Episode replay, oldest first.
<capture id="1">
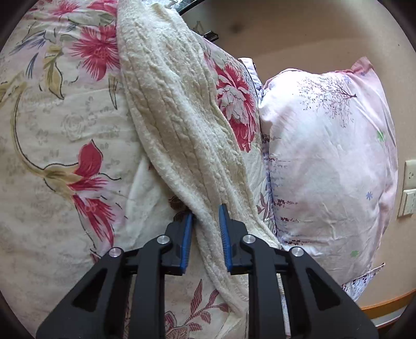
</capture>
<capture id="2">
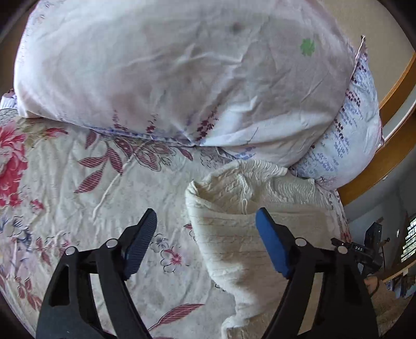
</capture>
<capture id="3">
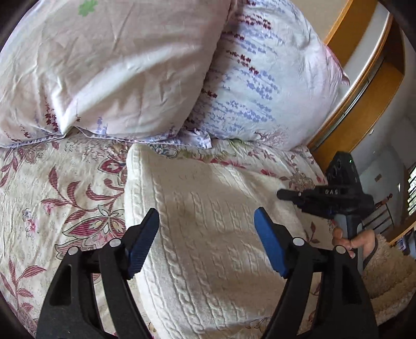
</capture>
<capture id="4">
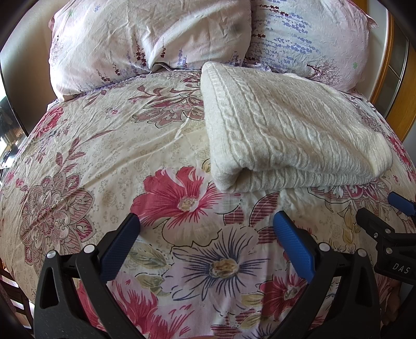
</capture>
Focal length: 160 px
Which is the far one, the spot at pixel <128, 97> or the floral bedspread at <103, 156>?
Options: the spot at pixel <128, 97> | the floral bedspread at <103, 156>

the spot at pixel <128, 97>

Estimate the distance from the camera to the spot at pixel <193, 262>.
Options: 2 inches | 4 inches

4 inches

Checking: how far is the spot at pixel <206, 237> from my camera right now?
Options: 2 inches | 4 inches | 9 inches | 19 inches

4 inches

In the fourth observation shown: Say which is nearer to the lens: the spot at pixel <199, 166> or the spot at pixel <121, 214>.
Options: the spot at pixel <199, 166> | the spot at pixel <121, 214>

the spot at pixel <121, 214>

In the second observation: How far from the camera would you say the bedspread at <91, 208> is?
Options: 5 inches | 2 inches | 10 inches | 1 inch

5 inches

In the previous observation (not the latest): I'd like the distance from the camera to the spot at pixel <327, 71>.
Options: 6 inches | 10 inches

10 inches

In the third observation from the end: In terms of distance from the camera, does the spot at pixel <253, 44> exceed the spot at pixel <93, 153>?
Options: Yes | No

No

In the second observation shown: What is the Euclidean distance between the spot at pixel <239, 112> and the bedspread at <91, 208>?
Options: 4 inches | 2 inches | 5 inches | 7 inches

7 inches

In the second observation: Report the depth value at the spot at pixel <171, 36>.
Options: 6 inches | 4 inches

4 inches

